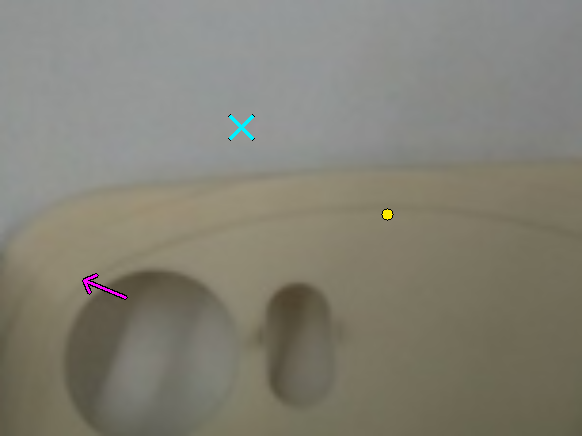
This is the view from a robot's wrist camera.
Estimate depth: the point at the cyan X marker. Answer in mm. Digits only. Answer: 111
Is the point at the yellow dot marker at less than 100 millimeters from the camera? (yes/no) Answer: yes
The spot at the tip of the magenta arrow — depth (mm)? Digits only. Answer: 86
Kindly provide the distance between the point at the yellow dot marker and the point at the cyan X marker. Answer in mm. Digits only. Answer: 31
